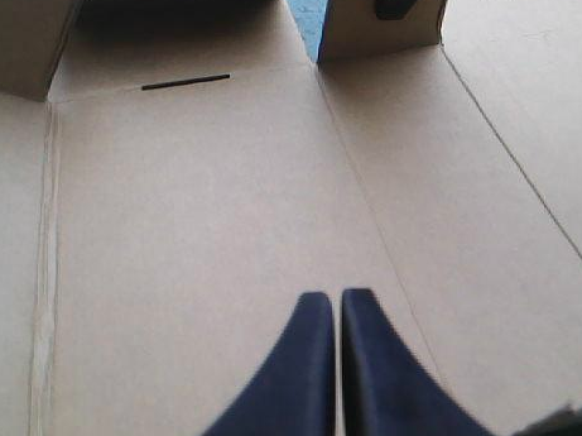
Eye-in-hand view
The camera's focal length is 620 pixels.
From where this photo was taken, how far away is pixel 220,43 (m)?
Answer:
0.446 metres.
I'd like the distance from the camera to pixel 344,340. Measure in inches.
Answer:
4.0 inches.
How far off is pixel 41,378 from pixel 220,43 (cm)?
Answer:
26.2 centimetres.
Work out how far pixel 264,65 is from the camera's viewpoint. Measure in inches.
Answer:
16.9 inches.
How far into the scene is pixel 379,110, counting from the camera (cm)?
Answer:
39.7 centimetres.
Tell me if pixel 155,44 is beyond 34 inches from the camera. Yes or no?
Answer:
No.
